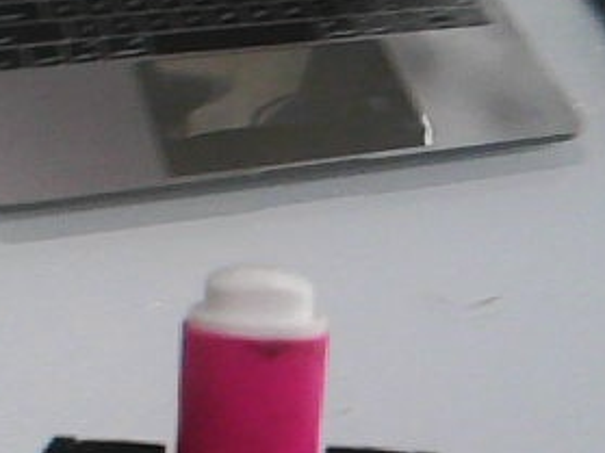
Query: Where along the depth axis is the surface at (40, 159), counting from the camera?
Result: 48.6 centimetres.
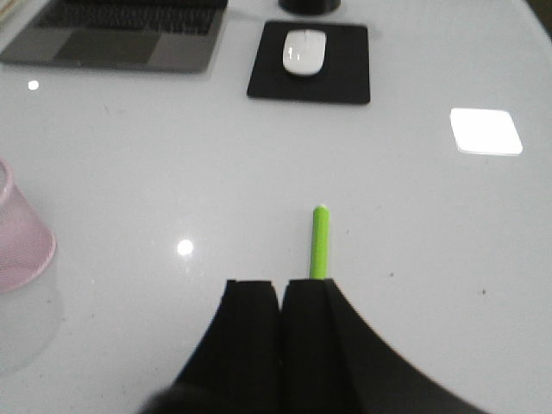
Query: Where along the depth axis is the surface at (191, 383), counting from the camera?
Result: 7.7 centimetres.
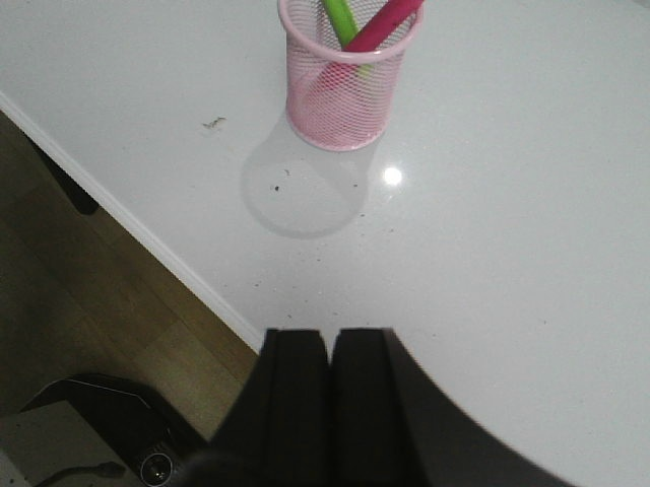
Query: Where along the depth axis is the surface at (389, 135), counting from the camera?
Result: 38.9 centimetres.
